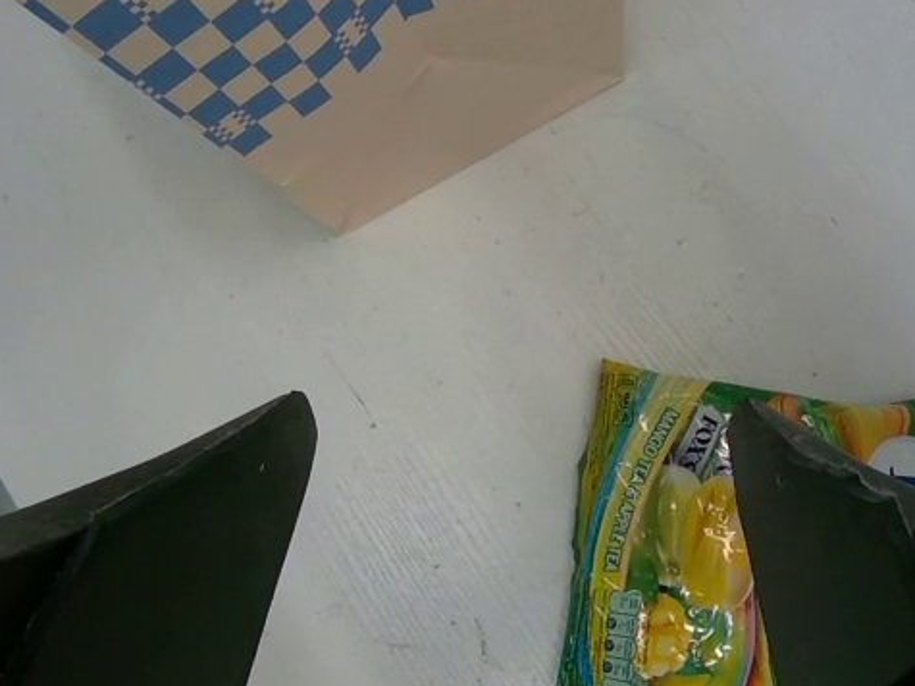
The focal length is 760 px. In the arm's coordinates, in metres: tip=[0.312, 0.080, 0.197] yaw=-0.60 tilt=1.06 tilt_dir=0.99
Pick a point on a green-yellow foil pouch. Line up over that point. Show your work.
Green-yellow foil pouch: pixel (657, 575)
Going straight down, the gripper lands at: (551, 444)
Error right in the image ~ 0.044 m
Error up in the image ~ -0.051 m
Image right, in the arm's axes = (cos(yaw), sin(yaw)) = (cos(-0.60), sin(-0.60)) = (0.825, -0.565)
Image up, in the arm's axes = (-sin(yaw), cos(yaw)) = (0.565, 0.825)
Move = error right * image right + error up * image up = 0.044 * (0.825, -0.565) + (-0.051) * (0.565, 0.825) = (0.007, -0.067) m
Target = tip + move = (0.312, 0.080) + (0.007, -0.067) = (0.319, 0.013) m
Length of the move = sqrt(0.007**2 + (-0.067)**2) = 0.067 m
Lined up before the move (within 0.02 m)? 0.067 >= 0.02, so no
